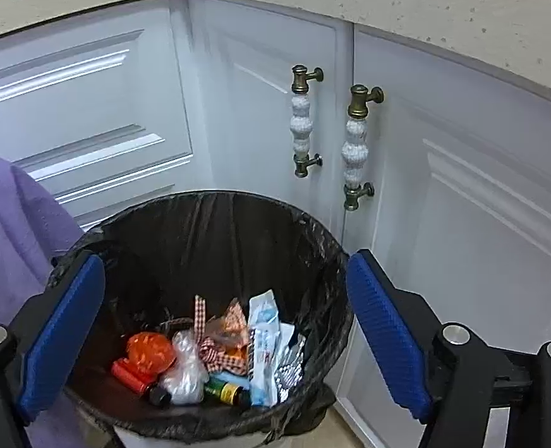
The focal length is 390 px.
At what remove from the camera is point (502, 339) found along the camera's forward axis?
0.264m

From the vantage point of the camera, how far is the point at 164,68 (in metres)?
0.616

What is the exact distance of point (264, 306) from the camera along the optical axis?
0.421 meters

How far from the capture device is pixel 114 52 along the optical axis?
551mm

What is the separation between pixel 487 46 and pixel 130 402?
398 mm

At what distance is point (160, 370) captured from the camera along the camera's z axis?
0.368 m

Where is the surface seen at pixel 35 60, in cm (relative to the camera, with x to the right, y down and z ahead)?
(-37.5, -24.6, 48.6)

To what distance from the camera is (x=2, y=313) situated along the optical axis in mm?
273

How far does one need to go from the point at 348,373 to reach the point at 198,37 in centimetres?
60.2

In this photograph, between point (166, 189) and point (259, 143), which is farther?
point (166, 189)

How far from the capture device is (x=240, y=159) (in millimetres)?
627

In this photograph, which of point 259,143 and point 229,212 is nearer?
point 229,212

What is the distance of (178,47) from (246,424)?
59.5 centimetres

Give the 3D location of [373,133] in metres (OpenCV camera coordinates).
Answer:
(0.086, -0.076, 0.324)

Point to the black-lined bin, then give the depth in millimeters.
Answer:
(328, 253), 351 millimeters

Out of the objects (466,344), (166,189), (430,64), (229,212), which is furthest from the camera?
(166,189)

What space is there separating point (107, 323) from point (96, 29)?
44.6 cm

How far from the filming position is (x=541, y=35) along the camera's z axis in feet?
0.440
